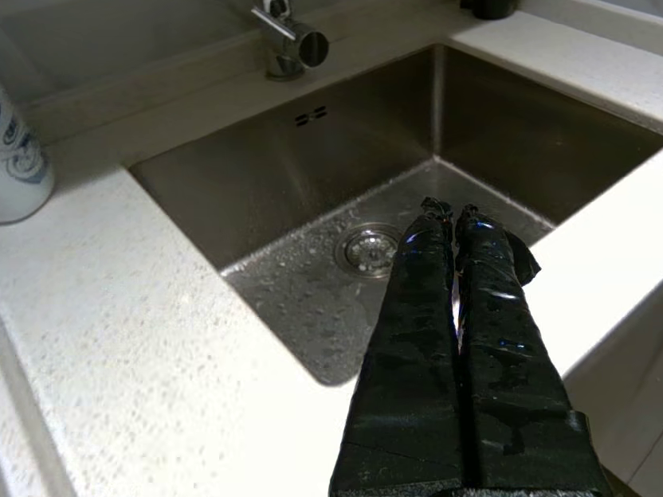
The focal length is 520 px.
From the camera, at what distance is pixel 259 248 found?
2.551 ft

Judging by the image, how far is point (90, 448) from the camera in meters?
0.342

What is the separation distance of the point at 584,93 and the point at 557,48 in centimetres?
12.6

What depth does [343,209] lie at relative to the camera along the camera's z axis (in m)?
0.827

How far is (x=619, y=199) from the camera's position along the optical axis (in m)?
0.456

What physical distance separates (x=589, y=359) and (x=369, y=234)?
459 millimetres

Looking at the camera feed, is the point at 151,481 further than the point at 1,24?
No

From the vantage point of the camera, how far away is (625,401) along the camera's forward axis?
0.823 m

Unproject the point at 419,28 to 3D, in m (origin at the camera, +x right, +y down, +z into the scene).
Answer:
(0.140, -0.343, 0.810)

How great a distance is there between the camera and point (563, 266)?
0.403 meters

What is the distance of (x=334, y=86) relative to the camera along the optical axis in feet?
2.358

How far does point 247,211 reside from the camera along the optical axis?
0.734 metres

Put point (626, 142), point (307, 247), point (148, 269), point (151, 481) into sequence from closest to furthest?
point (151, 481)
point (148, 269)
point (626, 142)
point (307, 247)

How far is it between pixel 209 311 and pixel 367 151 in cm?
46.6

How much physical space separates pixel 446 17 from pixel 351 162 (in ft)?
0.937

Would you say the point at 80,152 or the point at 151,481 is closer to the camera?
the point at 151,481

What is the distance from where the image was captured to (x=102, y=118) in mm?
662

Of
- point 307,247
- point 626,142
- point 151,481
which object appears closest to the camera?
point 151,481

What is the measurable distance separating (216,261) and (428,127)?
0.403m

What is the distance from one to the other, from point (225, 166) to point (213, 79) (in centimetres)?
12.6

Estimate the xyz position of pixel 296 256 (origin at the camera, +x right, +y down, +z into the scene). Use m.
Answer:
(-0.047, 0.013, 0.766)

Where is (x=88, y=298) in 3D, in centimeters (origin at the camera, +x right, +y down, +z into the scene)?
(-19.3, 4.1, 44.7)

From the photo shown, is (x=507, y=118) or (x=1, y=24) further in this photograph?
(x=507, y=118)
